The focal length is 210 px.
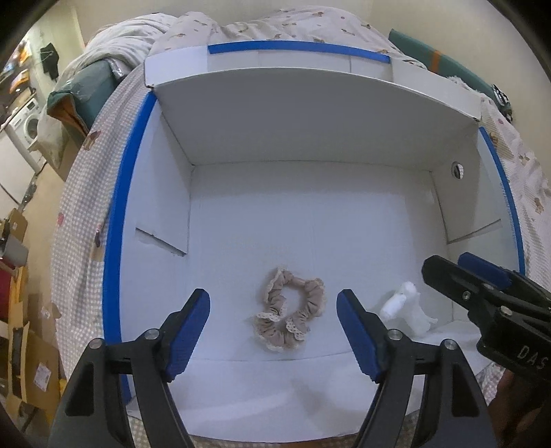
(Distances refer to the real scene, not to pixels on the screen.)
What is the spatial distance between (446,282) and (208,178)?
0.24 meters

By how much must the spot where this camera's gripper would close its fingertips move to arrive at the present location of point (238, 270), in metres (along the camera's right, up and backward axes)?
(-0.034, -0.001, -0.074)

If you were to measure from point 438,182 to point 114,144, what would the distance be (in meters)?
0.51

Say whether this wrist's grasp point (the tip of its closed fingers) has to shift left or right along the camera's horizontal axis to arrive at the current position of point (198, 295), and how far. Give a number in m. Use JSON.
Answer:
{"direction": "left", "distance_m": 0.038}

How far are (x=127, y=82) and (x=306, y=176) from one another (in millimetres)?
450

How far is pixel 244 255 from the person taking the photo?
0.685 feet

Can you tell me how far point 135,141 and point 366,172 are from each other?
0.798 feet

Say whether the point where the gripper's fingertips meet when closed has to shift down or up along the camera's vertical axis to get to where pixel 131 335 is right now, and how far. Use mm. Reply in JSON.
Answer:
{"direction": "down", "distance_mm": 25}

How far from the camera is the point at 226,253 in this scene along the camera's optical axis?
0.21m

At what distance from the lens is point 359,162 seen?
9.31 inches

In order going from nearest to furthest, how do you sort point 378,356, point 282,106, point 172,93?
1. point 378,356
2. point 172,93
3. point 282,106

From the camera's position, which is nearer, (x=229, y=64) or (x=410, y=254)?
(x=410, y=254)

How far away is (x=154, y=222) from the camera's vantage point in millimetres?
142

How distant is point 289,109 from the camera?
0.16 meters

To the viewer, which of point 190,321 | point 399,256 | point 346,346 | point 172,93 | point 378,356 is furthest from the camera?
point 399,256

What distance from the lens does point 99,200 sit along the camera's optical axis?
23.8cm

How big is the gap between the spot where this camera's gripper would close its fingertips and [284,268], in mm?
75

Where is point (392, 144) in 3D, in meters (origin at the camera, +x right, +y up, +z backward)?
(0.135, 0.102, -0.197)

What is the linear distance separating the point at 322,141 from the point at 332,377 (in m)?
0.24

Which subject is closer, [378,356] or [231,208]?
[378,356]

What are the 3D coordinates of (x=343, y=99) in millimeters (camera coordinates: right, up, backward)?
(60, 114, -146)

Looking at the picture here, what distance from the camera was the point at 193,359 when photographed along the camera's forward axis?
176mm

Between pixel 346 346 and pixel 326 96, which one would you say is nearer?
pixel 326 96

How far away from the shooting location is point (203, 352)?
0.589 ft

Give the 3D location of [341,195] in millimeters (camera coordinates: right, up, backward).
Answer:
(77, 44, -227)

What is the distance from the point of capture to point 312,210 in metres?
0.22

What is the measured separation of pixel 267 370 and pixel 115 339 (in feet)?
0.47
